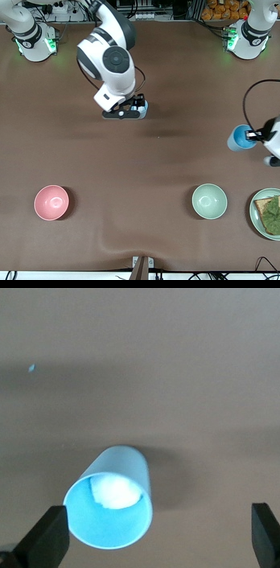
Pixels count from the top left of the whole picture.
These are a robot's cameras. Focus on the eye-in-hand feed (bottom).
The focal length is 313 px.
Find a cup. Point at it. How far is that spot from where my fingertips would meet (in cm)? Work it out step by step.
Where the fingertips would meet: at (161, 507), depth ≈ 16.4 cm
Cup: at (108, 510), depth ≈ 30.9 cm
Forward = object depth - fingertip depth = 30.9 - 16.4 = 14.5 cm
Right of the fingertips ≈ -6.2 cm
Down from the fingertips ≈ 5.6 cm
Total distance = sqrt(forward^2 + right^2 + down^2) = sqrt(14.5^2 + (-6.2)^2 + 5.6^2) = 16.7 cm
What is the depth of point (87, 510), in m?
0.288
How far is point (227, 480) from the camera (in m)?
0.351
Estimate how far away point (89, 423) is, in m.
0.331
